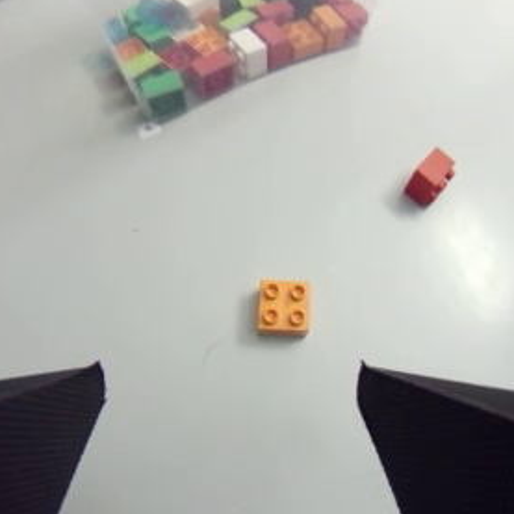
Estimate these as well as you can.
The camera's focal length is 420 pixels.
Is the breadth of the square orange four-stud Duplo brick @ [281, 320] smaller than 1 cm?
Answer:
no
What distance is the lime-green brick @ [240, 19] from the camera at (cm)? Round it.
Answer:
27
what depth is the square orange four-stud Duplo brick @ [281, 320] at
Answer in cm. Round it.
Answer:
26
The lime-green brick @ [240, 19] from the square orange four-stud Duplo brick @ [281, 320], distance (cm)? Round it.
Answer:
21
